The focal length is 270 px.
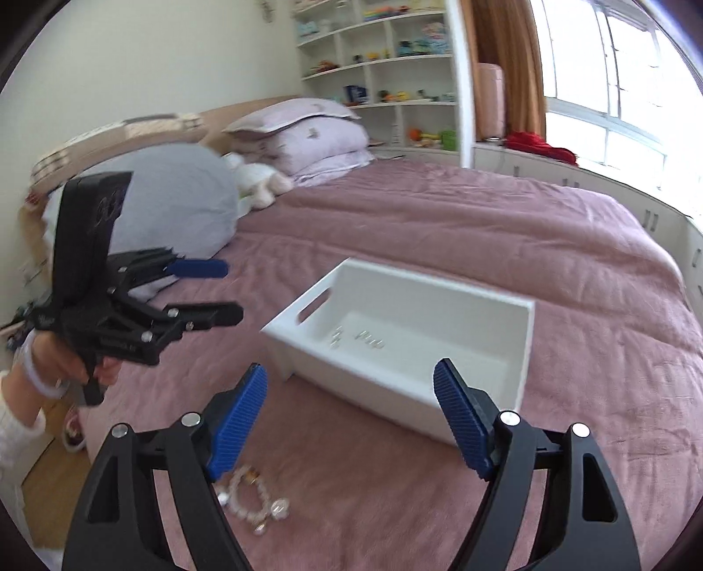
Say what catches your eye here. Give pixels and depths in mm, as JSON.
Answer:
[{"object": "grey pillow", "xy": [175, 197], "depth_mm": 534}, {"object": "plush toy", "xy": [259, 176], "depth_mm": 1002}]

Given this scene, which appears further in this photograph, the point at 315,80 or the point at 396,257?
the point at 315,80

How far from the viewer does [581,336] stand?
0.324 m

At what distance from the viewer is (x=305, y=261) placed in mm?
637

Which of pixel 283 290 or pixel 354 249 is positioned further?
pixel 354 249

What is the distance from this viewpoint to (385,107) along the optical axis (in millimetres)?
1410

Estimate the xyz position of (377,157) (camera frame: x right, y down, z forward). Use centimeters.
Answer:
(16.6, -85.2, 154.8)

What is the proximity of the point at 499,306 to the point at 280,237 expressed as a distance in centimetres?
62.3

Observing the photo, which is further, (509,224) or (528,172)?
(528,172)

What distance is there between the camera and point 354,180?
3.886 feet

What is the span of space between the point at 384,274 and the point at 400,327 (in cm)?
9.2

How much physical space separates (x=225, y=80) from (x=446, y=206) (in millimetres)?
1502

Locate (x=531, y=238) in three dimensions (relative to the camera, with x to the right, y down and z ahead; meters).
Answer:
(0.424, -0.127, 0.525)

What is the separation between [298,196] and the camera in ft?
3.098

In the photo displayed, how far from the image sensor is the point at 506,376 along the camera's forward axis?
31.1cm

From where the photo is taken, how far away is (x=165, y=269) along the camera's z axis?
0.197m

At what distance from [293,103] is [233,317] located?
4.294ft

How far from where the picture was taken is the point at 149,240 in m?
0.492
